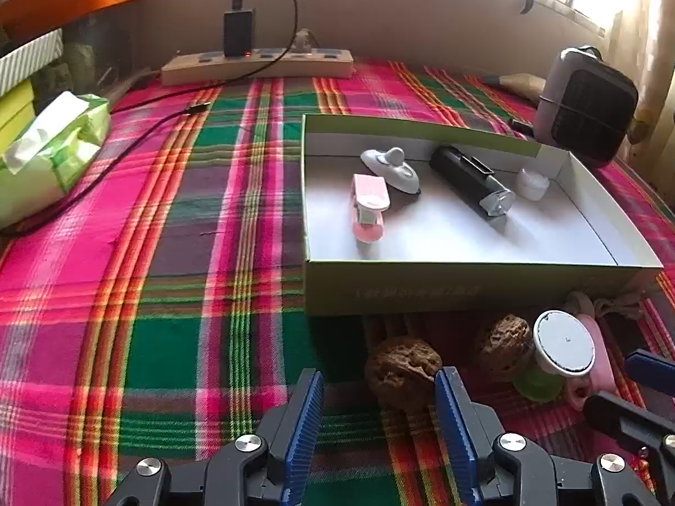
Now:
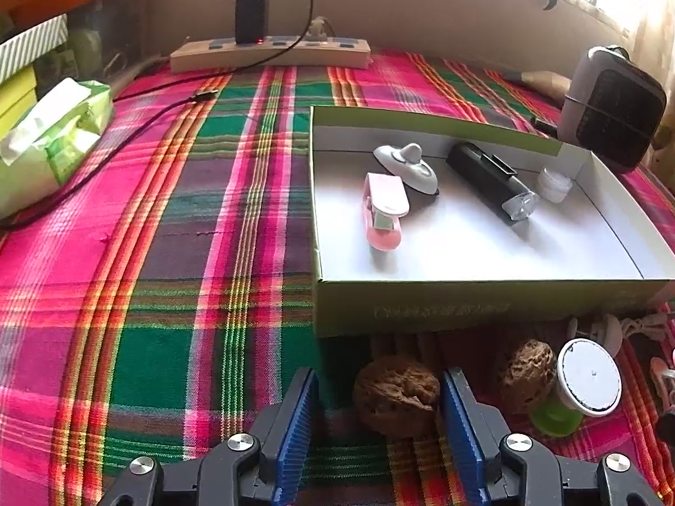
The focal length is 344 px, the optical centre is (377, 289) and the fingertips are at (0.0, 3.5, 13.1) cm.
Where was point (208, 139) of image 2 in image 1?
[204, 148]
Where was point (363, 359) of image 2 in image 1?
[355, 337]
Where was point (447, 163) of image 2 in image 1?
[429, 166]
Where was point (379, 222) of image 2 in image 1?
[364, 217]
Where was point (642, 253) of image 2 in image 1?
[617, 243]
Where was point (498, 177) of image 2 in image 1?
[475, 177]
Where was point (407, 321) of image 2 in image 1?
[389, 302]
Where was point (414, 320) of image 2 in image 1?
[395, 300]
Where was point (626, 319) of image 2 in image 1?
[600, 298]
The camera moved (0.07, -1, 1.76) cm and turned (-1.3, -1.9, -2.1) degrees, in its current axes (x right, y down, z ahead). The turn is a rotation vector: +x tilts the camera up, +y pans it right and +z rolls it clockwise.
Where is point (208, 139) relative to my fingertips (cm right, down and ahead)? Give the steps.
Match in image 1: (204, 148)
Lens distortion: significant, but it mostly cancels in the depth
Without the rotation = (204, 148) rotated by (1.3, 1.9, 2.1) degrees = (222, 135)
Parallax in x = 222 - 208 = 14 px
Pixels from centre = 222 - 377 = -155 px
Depth = (focal length * move right - pixels from centre * move ahead) / parallax = (344 * 0.07 - (-155) * 1.76) / 14 = (24.08 - (-272.8)) / 14 = 296.88 / 14 = 21.2 cm
Right of the camera ~ -12.4 cm
Down from the camera ~ -11.0 cm
From the fingertips = (right, down, depth) - fingertips = (-12.4, -11.0, 21.2) - (0.0, 3.5, 13.1) = (-12.4, -14.5, 8.1) cm
Between the fingers? no
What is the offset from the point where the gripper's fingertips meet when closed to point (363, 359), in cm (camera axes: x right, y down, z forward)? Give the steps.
Match in image 1: (355, 337)
Lens distortion: small
Without the rotation = (355, 337) rotated by (1.3, 1.9, 2.1) degrees = (365, 328)
Parallax in y = 328 - 359 = -31 px
Pixels from centre = 328 - 289 = 39 px
Depth = (focal length * move down - pixels from centre * move ahead) / parallax = (344 * (-1) - 39 * 1.76) / (-31) = (-344 - 68.64) / (-31) = -412.64 / (-31) = 13.3 cm
Right of the camera = (x - centre x) * depth / focal length = (363 - 377) * 13.3 / 344 = -0.5 cm
Down from the camera = (y - centre y) * depth / focal length = (359 - 289) * 13.3 / 344 = 2.7 cm
From the fingertips = (right, down, depth) - fingertips = (-0.5, 2.7, 13.3) - (0.0, 3.5, 13.1) = (-0.5, -0.8, 0.2) cm
Between the fingers? yes
